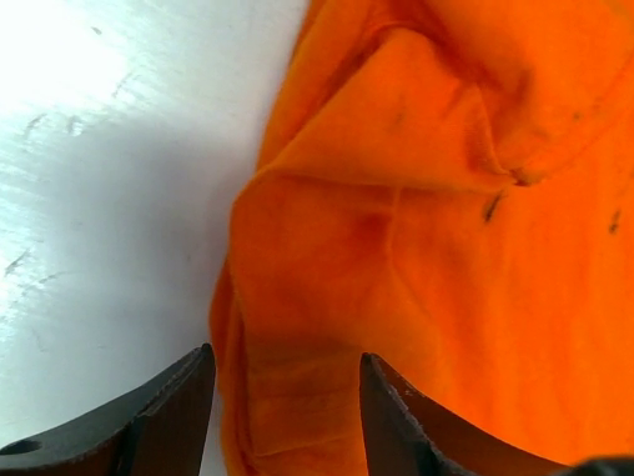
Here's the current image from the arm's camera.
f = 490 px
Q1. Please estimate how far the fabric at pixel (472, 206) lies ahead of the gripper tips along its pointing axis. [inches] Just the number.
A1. 2.8

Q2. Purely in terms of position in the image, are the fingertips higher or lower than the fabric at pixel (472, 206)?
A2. lower

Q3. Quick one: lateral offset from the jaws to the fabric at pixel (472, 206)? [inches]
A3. right by 2.8

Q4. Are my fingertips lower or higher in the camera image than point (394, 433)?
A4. higher

